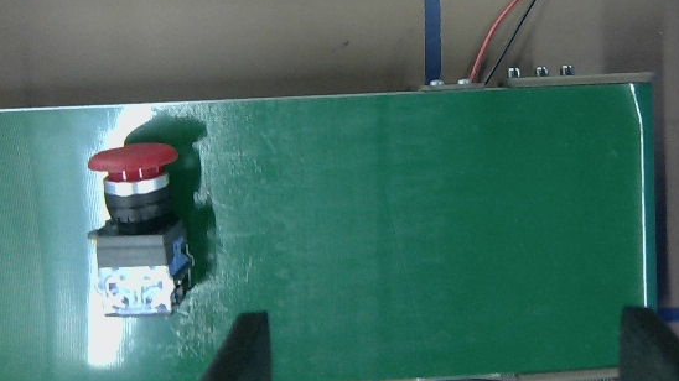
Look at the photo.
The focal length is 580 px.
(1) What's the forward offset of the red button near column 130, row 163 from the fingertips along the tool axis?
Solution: Around 12 centimetres
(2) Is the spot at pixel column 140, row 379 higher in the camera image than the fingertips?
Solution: No
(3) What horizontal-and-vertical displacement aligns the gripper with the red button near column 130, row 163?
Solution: Left by 14 centimetres; up by 2 centimetres
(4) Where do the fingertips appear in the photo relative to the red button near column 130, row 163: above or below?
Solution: Below
